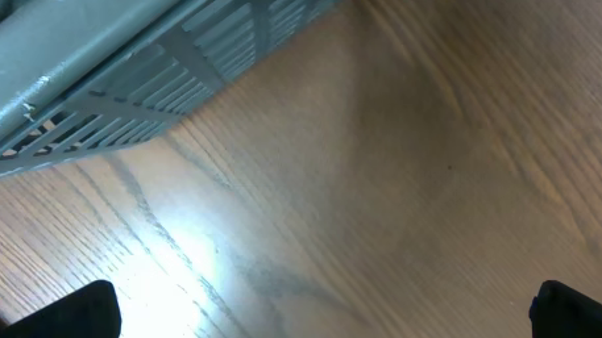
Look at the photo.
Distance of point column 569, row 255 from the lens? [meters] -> Around 0.366 meters.
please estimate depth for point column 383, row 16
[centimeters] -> Around 35.8 centimeters.
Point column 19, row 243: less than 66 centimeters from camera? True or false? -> True.
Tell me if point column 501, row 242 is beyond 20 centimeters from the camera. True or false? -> True.
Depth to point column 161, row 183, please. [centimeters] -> Around 35.2 centimeters.
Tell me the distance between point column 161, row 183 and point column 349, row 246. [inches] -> Around 6.4 inches.
